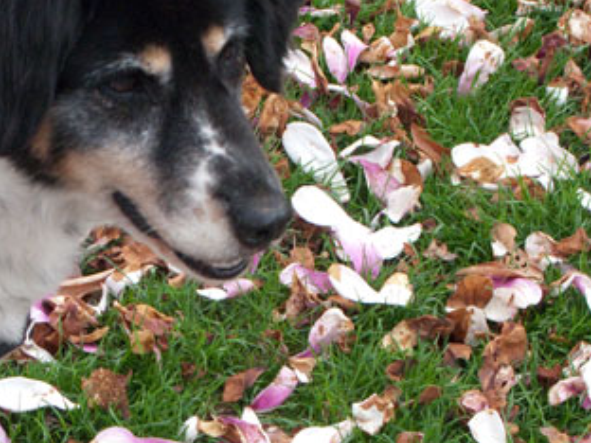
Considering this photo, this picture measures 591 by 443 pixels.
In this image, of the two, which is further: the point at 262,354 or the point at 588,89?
the point at 588,89

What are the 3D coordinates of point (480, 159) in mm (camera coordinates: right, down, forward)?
(561, -187, 3872)

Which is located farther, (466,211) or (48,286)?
(466,211)

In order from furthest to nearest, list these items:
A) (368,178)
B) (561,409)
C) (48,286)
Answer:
(368,178) → (561,409) → (48,286)

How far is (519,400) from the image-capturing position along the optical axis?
329 centimetres

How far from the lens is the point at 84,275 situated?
3.68 m

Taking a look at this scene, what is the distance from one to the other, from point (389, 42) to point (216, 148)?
6.90 ft

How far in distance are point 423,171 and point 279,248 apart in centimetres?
56

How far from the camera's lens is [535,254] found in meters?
3.63

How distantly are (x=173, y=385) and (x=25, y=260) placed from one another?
986 mm

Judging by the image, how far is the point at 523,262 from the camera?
3.60 meters

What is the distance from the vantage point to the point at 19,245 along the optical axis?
94.7 inches

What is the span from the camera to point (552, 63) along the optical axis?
14.2 feet

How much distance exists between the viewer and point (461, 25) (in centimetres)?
443

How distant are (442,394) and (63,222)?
4.05 feet

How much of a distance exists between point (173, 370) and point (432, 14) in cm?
179

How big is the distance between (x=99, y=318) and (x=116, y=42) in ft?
4.55

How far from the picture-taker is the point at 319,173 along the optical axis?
3.91 metres

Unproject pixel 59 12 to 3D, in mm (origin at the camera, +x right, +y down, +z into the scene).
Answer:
(-409, -363, 2148)

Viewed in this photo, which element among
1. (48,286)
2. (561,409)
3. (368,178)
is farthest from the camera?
(368,178)

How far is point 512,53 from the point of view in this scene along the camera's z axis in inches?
172

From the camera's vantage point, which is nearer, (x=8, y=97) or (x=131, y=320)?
(x=8, y=97)

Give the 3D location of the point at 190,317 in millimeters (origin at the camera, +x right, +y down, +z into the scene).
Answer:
(-292, 266, 3444)
